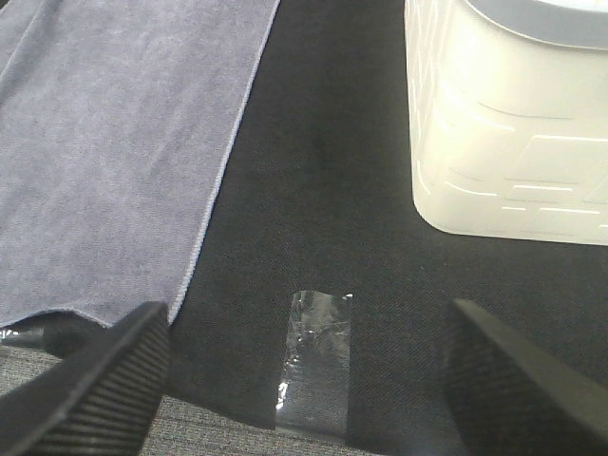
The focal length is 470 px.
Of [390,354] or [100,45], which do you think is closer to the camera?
[390,354]

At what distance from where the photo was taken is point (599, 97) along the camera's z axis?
242mm

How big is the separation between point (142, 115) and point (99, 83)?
0.212 feet

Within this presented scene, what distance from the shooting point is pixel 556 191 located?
316 millimetres

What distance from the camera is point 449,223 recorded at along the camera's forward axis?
368 mm

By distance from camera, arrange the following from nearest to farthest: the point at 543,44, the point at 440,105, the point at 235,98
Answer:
the point at 543,44
the point at 440,105
the point at 235,98

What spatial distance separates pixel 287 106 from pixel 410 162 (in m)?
0.129

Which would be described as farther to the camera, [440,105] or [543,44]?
[440,105]

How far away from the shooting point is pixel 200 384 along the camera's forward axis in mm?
319

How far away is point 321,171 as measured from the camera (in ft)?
1.355

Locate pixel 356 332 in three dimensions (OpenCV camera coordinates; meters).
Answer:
(0.037, 0.086, 0.337)

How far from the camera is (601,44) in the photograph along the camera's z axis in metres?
0.208

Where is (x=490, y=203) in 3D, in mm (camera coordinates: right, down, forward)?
(131, -5, 336)

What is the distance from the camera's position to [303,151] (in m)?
0.425

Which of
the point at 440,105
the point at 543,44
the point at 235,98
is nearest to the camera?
the point at 543,44

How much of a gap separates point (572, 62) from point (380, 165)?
0.202 meters

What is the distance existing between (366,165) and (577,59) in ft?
0.684

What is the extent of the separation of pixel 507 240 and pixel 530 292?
4.3 centimetres

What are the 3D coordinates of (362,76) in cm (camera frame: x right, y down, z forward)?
(5.8, -13.5, 47.5)

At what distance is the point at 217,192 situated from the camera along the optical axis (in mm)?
401

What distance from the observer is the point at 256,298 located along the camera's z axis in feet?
1.150

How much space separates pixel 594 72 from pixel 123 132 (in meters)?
0.365

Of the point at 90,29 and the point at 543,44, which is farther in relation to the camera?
the point at 90,29
